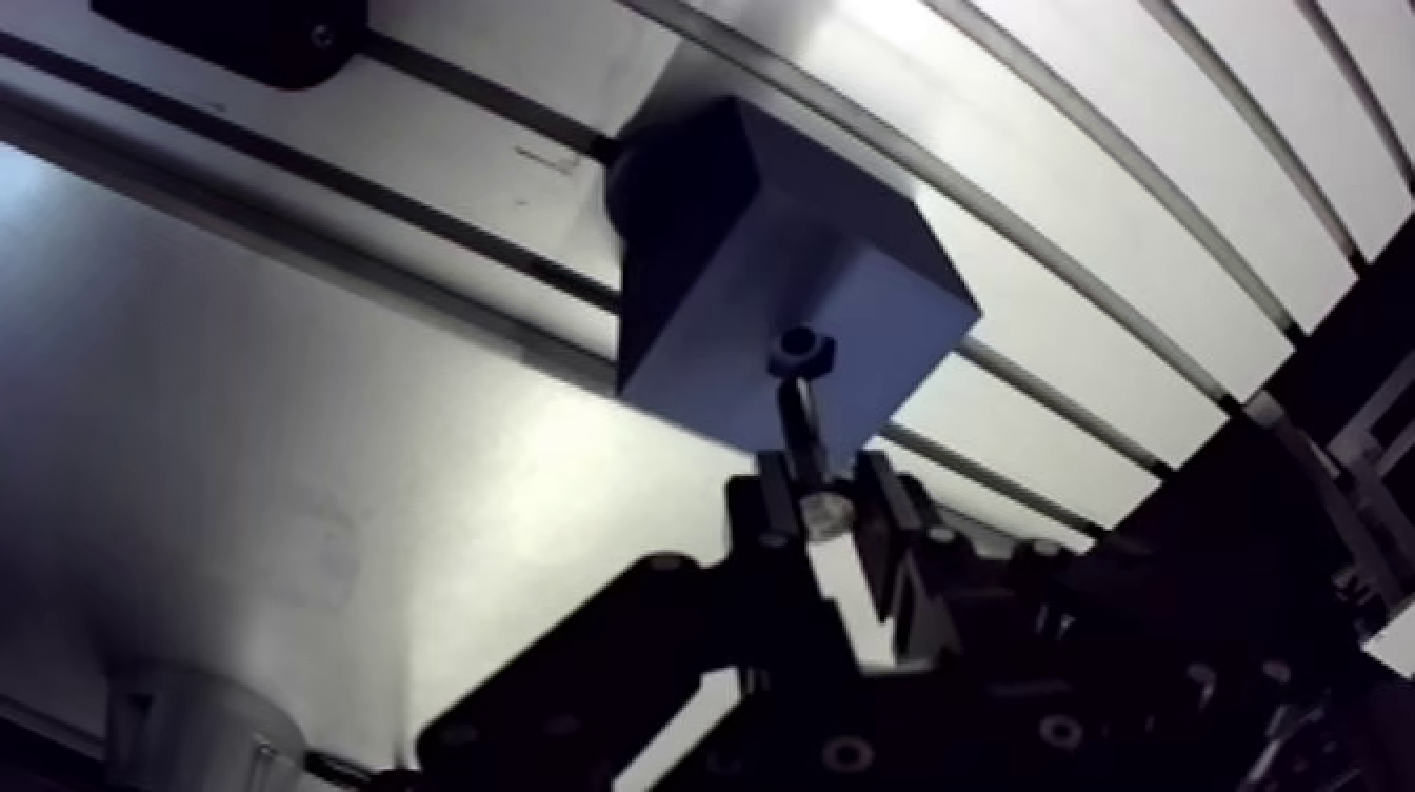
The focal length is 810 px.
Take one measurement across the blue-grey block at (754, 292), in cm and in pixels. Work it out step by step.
Physical size ~ 11.0 cm
Edge pixels: (606, 201), (913, 389)
Apparent size = sqrt((913 - 606)**2 + (389 - 201)**2) = 360 px
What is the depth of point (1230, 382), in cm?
32.1
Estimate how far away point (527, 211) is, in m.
0.262
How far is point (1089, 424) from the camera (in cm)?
34.3
